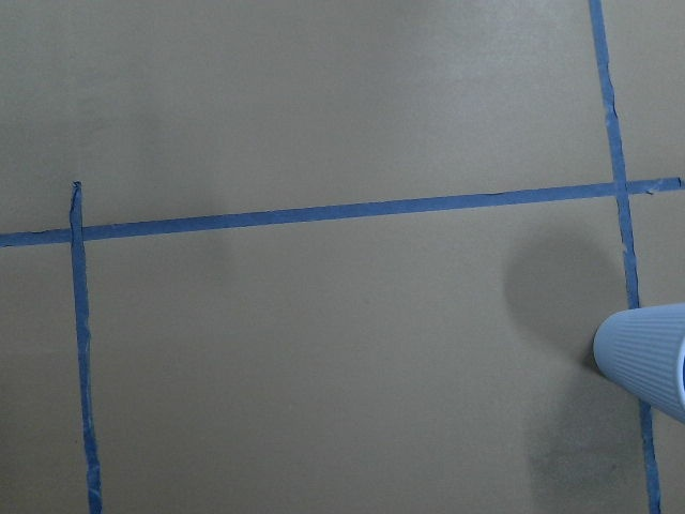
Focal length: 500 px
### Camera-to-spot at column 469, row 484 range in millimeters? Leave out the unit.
358

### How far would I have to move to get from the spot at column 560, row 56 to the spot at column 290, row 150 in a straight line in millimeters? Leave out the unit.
218

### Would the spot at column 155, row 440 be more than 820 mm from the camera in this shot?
no

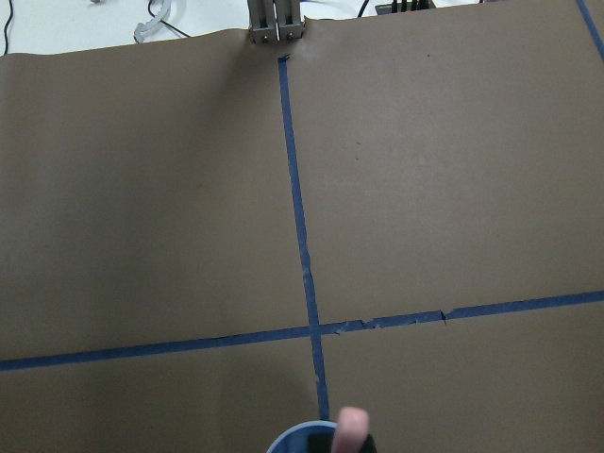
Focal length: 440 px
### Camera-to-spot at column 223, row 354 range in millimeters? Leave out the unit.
427

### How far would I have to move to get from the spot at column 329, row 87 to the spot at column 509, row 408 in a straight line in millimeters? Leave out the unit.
397

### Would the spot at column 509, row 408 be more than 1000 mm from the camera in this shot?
no

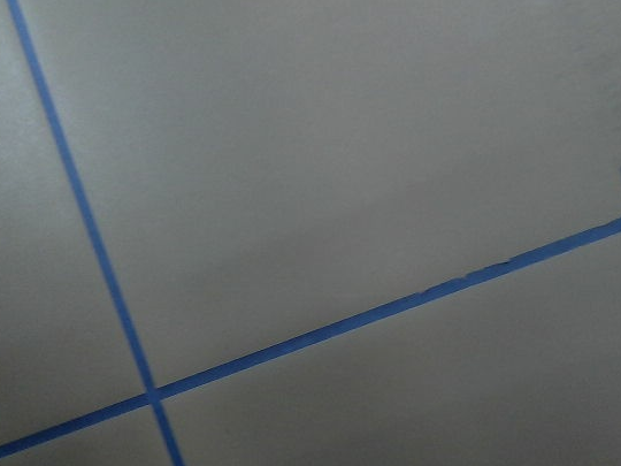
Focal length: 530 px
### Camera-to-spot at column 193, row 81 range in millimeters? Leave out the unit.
448

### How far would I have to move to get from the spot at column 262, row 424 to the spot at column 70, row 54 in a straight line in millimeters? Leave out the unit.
353

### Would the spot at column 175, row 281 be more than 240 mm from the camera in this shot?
yes

